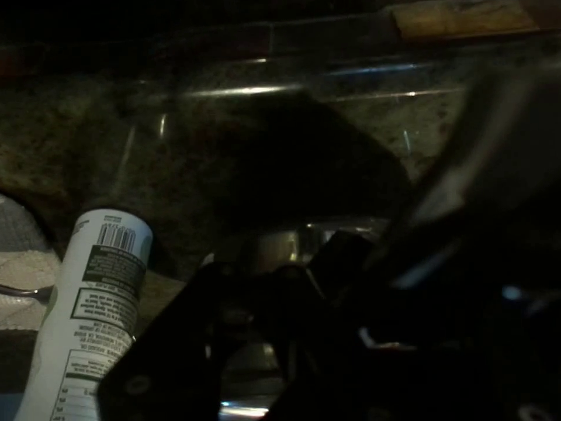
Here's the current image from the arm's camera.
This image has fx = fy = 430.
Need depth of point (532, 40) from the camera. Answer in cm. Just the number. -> 21.7
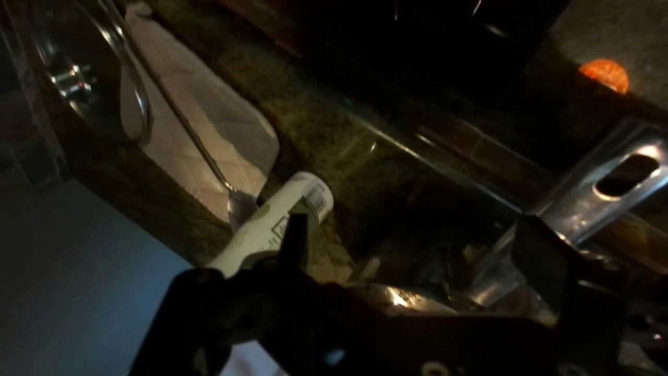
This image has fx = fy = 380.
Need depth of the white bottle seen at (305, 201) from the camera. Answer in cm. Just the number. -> 35.3
